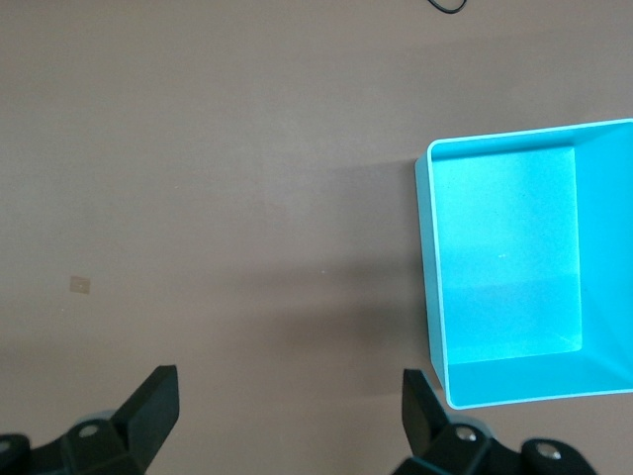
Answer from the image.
the cyan bin at (433, 257) z-depth = 45.9 cm
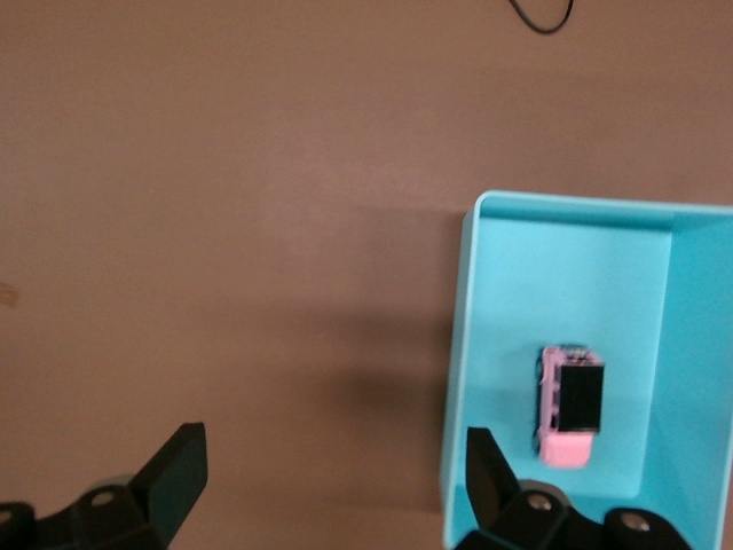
the bin at (459, 344) z-depth = 40.6 cm
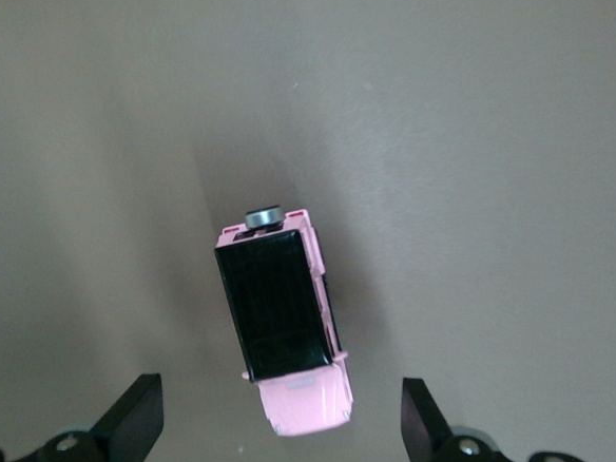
the toy at (286, 327) z-depth = 18.0 cm
